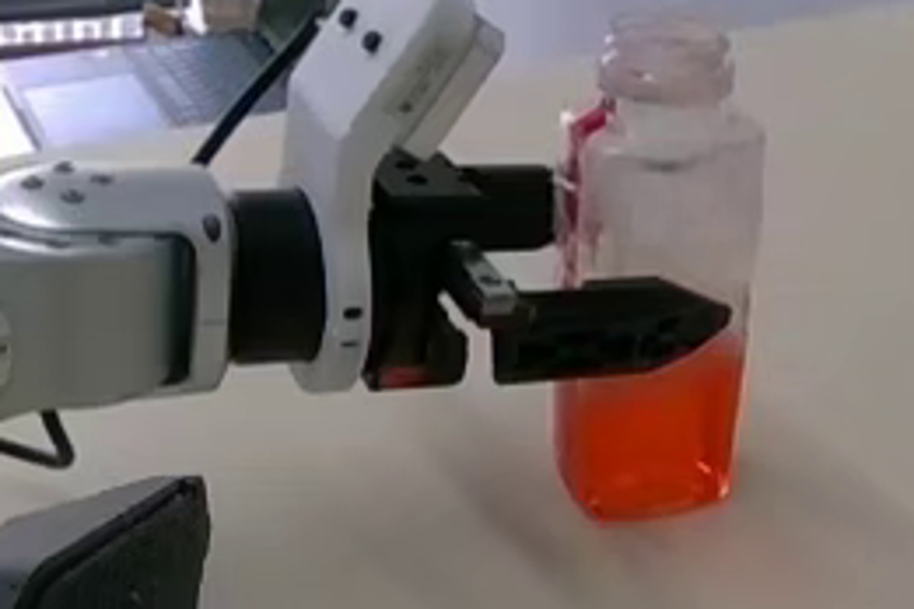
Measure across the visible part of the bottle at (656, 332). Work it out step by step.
Real span ~ 15.5 cm
Opposite edges: (651, 517), (667, 17)
Span in pixels = sqrt((667 - 651)**2 + (517 - 17)**2) = 500 px
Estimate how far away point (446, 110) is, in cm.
34.8
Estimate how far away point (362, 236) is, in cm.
35.0
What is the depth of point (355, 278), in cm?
35.3
